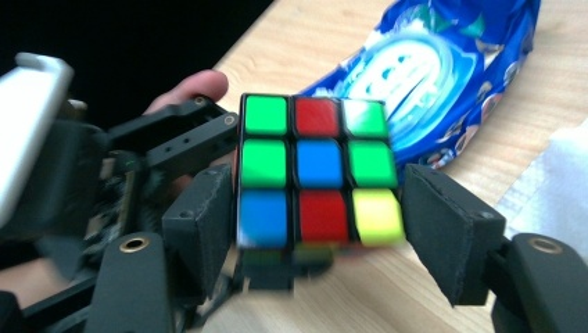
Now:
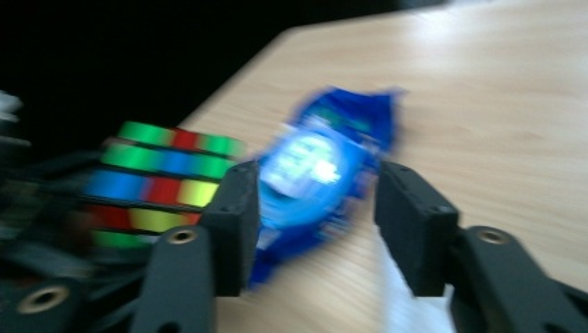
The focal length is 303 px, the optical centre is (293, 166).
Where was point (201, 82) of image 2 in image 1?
out of view
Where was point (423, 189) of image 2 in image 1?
on the gripper
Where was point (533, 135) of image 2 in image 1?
out of view
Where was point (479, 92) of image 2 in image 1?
out of view
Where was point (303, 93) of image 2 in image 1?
out of view
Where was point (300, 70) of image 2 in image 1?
out of view
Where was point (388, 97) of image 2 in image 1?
out of view
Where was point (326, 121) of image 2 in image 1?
[422, 22]
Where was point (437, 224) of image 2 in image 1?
on the gripper
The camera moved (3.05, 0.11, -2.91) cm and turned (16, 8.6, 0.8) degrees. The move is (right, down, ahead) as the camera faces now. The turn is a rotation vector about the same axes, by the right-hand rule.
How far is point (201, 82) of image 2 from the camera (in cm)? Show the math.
Match in image 1: out of view, so can't triangulate
Estimated depth ≈ 111.8 cm
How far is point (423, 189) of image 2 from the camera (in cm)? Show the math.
Match in image 1: it moves with the camera, so can't triangulate
Estimated depth ≈ 7.8 cm
